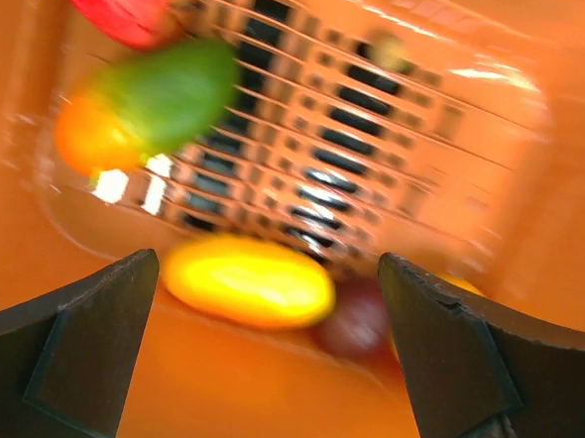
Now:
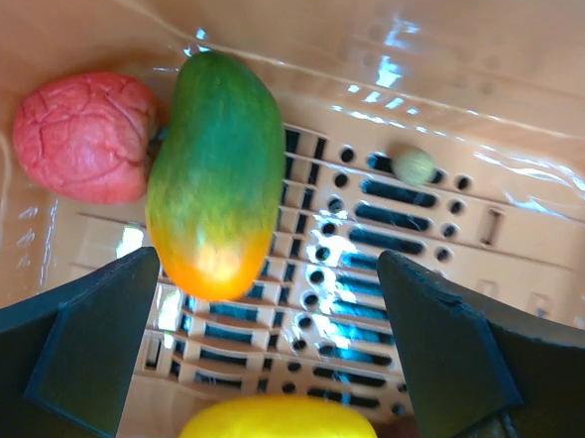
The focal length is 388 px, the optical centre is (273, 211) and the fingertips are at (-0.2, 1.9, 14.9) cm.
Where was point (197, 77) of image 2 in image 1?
out of view
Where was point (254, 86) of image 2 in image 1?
out of view
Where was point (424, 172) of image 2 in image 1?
[400, 64]
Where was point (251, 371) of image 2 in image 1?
[227, 217]
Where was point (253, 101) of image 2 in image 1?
out of view
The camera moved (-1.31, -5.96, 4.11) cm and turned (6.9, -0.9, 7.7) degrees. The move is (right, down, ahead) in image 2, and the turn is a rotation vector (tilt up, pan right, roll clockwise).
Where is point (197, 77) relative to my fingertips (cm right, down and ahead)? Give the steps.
Same point in image 1: out of view, so can't triangulate
Depth ≈ 18.4 cm
Right of the camera = (x - centre x) · depth / focal length = (197 - 273) · 18.4 / 388 = -3.6 cm
Down from the camera = (y - centre y) · depth / focal length = (77 - 211) · 18.4 / 388 = -6.4 cm
Offset = (right, down, depth) - fingertips = (-3.6, -6.4, 18.4) - (-0.2, 1.9, 14.9) = (-3.4, -8.3, 3.5) cm
Between the fingers? no
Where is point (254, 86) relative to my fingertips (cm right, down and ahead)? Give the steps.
Same point in image 1: out of view, so can't triangulate
Depth ≈ 19.0 cm
Right of the camera = (x - centre x) · depth / focal length = (254 - 273) · 19.0 / 388 = -0.9 cm
Down from the camera = (y - centre y) · depth / focal length = (86 - 211) · 19.0 / 388 = -6.1 cm
Offset = (right, down, depth) - fingertips = (-0.9, -6.1, 19.0) - (-0.2, 1.9, 14.9) = (-0.7, -8.0, 4.1) cm
Between the fingers? no
